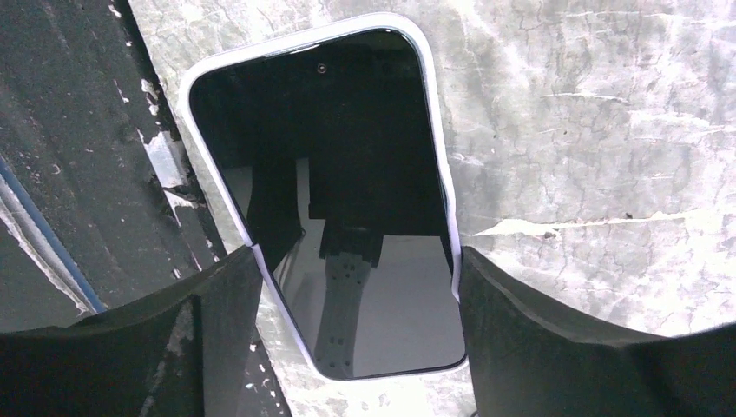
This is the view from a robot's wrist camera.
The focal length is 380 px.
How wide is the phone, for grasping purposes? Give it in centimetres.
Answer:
8.2 cm
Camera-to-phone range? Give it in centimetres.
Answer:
12.1 cm
